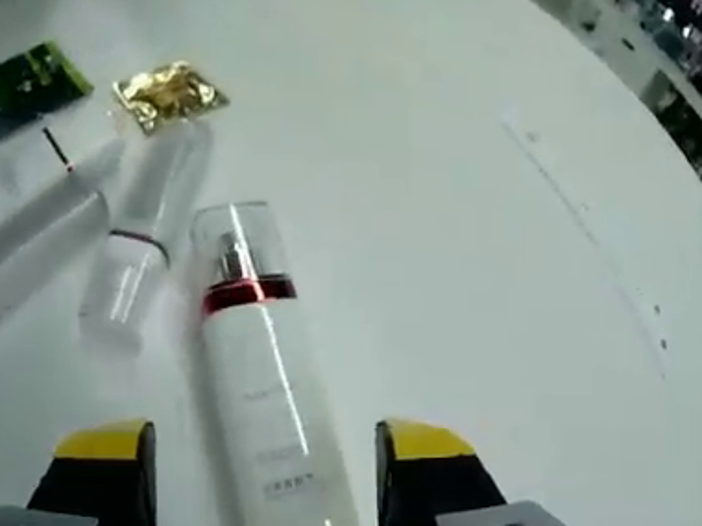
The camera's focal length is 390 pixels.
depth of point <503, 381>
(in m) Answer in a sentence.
The depth of point <503, 381> is 0.205 metres.
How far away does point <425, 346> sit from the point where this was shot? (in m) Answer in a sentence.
Point <425, 346> appears at a camera distance of 0.201 metres.
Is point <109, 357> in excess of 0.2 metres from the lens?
No
